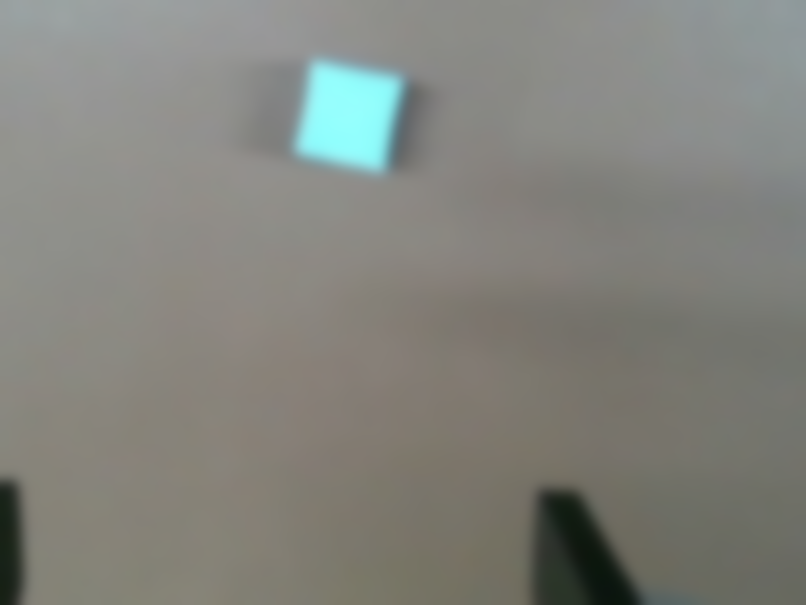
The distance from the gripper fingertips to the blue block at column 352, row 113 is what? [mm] 404
